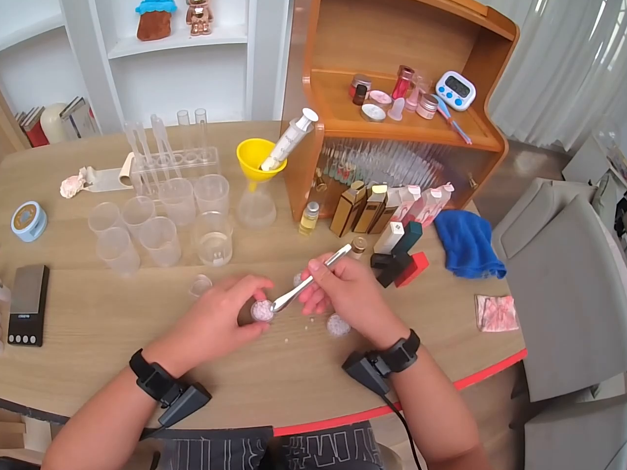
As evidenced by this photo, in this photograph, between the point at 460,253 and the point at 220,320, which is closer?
the point at 220,320

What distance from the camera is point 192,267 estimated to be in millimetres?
418

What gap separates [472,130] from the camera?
450 mm

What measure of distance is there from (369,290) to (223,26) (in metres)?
1.236

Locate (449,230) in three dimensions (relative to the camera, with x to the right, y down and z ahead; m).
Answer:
(0.256, -0.009, 0.523)

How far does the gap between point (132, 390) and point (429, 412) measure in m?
0.363

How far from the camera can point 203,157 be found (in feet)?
1.397

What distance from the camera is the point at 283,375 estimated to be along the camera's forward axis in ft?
1.207

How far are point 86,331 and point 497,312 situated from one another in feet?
2.249

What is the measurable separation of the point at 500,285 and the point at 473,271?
10.7cm

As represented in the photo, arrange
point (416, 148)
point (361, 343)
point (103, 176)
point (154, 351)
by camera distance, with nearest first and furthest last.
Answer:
point (154, 351), point (361, 343), point (103, 176), point (416, 148)

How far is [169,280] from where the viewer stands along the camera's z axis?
406 mm

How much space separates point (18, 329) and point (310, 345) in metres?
0.448

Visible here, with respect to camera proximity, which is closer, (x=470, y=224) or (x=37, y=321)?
(x=37, y=321)

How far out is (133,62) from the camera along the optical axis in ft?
3.464

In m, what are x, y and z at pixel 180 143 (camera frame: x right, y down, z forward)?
(-0.191, -0.136, 0.395)

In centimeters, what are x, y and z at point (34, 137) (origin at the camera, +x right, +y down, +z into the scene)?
(-136.8, -50.5, 96.0)

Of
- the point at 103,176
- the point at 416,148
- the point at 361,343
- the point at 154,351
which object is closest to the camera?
the point at 154,351

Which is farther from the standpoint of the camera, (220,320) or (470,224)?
(470,224)

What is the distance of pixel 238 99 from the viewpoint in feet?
4.346

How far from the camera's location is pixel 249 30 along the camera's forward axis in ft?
3.338

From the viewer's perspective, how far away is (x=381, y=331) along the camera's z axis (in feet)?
1.123

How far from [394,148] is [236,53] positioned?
0.970 metres
